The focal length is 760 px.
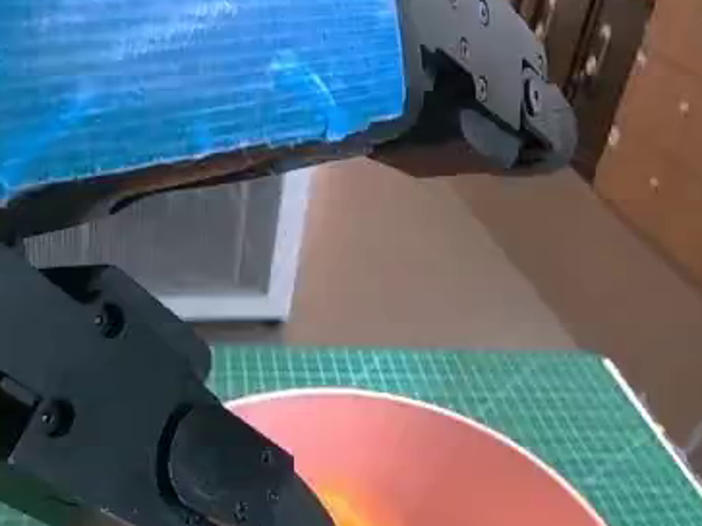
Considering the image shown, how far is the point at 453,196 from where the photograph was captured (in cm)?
242.6

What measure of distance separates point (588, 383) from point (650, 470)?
0.08 metres

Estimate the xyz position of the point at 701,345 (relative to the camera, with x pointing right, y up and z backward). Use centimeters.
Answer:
(90.0, -21.1, -188.2)

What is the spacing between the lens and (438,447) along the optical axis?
0.32 metres

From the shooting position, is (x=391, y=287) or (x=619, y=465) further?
(x=391, y=287)

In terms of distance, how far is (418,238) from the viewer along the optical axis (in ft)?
7.03

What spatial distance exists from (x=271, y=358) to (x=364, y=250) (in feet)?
5.05

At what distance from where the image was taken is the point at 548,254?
7.190 feet

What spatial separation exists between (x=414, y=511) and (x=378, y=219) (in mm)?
1886

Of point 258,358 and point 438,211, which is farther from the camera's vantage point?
point 438,211

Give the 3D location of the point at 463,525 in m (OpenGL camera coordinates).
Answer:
(0.048, -0.111, -0.317)

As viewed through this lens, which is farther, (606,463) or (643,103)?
(643,103)

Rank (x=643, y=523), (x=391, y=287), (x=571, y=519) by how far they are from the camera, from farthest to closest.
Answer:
(x=391, y=287) → (x=643, y=523) → (x=571, y=519)

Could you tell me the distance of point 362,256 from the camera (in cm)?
200.1

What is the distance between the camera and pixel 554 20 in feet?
9.82

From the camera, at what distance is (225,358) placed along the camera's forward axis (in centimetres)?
47.8

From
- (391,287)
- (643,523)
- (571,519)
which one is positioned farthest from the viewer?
(391,287)

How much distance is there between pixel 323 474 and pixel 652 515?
0.709 feet

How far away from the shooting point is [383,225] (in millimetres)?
2179

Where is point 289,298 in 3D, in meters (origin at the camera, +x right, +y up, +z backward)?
(-0.133, -0.079, -1.689)

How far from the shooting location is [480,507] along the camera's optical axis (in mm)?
314

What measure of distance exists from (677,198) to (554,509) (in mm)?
2146

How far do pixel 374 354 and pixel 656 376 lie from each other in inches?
55.98
